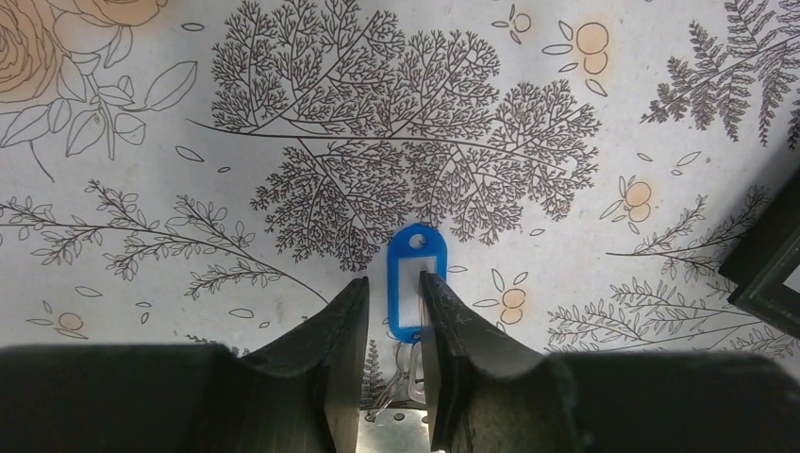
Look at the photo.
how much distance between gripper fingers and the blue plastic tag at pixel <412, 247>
Estimated at 1.4 centimetres.
